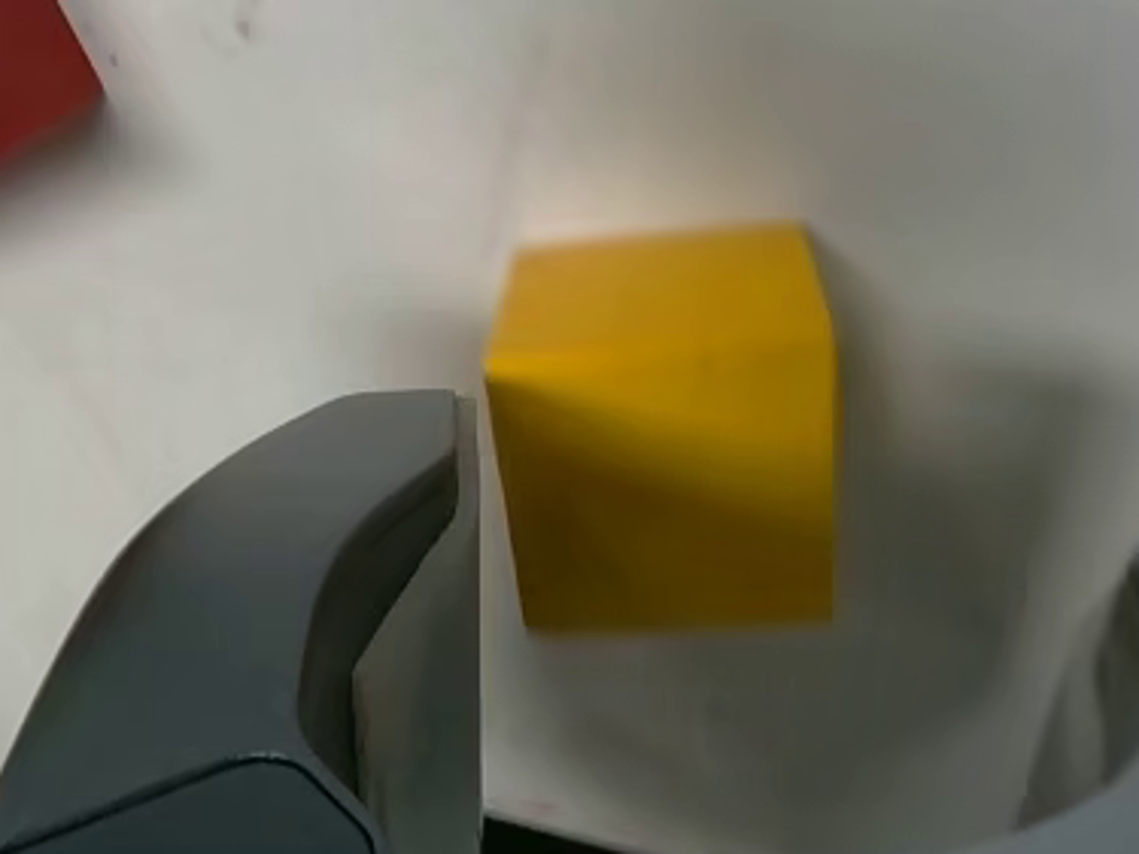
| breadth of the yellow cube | 4 centimetres |
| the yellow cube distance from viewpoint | 13 centimetres |
